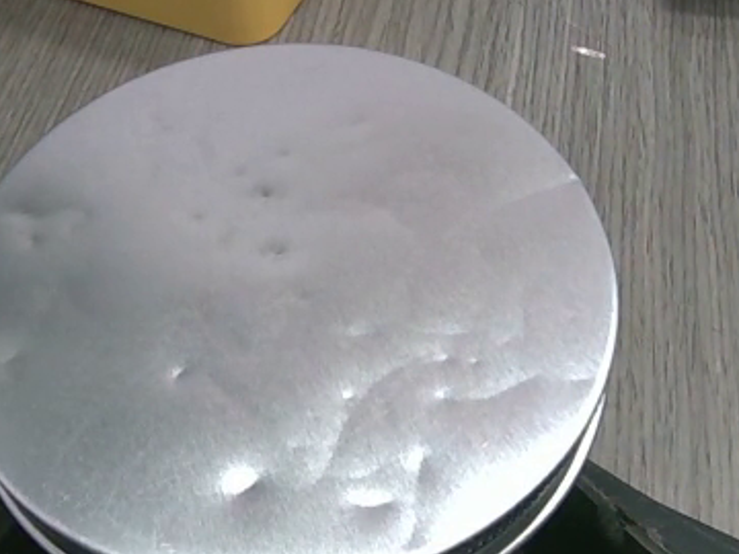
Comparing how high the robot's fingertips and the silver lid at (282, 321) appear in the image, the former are lower.
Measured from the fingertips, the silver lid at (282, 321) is 60 mm away.
